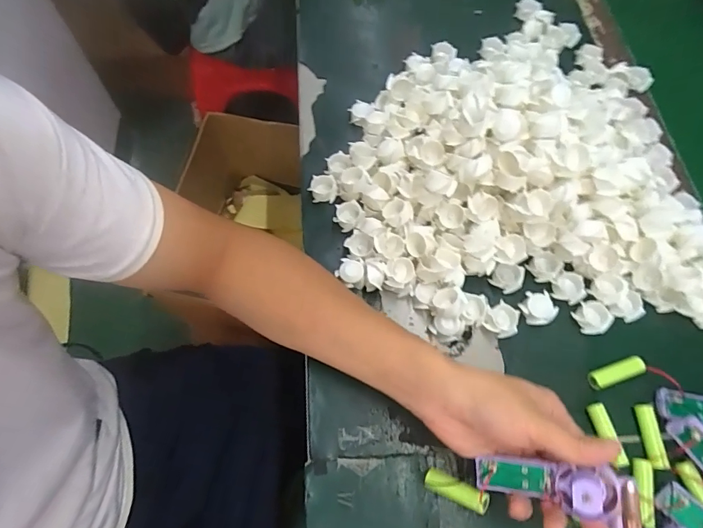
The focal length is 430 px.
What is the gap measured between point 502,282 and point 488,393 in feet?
0.489

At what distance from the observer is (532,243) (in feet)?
1.346

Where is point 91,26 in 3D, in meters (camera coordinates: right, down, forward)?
(-0.842, -0.769, 1.394)

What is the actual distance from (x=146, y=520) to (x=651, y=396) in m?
0.534

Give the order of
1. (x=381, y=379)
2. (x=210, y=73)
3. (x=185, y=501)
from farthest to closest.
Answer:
1. (x=210, y=73)
2. (x=185, y=501)
3. (x=381, y=379)

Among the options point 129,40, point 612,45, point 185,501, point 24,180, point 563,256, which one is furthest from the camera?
point 129,40

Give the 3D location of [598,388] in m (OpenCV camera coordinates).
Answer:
(0.221, 0.112, 0.386)

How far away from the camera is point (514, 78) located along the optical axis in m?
0.446

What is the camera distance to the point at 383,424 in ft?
1.258

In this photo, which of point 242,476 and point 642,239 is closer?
point 642,239

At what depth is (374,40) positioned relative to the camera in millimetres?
579

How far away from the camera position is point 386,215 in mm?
430

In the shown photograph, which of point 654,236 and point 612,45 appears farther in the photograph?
point 612,45

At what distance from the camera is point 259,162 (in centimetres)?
105.3

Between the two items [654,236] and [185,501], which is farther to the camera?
[185,501]

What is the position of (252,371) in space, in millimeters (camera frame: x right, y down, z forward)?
(-139, 151, 604)

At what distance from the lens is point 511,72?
17.59 inches

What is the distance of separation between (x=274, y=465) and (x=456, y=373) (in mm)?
346

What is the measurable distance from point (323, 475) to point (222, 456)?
24.2 cm

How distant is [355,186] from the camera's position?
44.9 cm

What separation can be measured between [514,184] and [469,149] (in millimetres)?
55

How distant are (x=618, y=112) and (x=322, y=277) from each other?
37.7 cm

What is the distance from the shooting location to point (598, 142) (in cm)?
42.2
